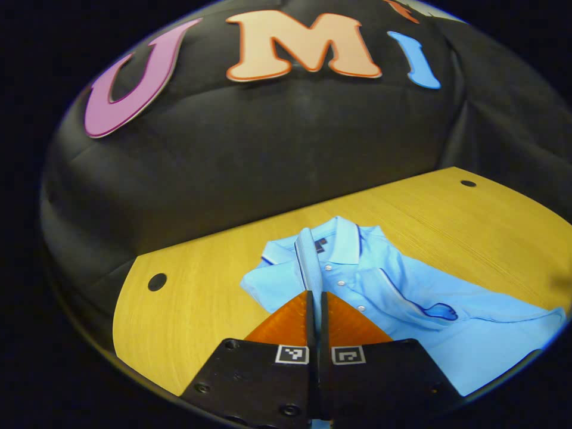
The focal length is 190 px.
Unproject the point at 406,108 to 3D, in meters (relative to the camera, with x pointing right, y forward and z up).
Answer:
(0.288, 0.341, 0.317)

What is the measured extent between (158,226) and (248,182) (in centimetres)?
24.3

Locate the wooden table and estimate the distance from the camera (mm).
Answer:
[188,310], 211 mm

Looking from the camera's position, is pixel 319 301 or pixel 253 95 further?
pixel 253 95

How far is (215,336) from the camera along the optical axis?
17.0 cm

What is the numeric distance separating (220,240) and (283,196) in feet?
0.547

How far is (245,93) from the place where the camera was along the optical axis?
0.279 metres

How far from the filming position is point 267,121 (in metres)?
0.319

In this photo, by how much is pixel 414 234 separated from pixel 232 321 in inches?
12.14

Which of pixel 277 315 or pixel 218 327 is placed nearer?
pixel 277 315

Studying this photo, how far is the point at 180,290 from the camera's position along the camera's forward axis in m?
0.248

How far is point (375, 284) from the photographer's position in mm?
187

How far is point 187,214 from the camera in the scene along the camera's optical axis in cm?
37.7

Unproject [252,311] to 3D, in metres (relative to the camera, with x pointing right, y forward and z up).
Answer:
(-0.045, 0.199, -0.131)

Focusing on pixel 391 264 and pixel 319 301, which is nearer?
pixel 319 301

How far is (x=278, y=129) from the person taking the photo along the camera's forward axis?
0.331 m

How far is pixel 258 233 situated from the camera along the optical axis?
1.191 ft

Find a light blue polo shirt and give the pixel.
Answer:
(492, 334)

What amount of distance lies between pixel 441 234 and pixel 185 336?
42.2cm
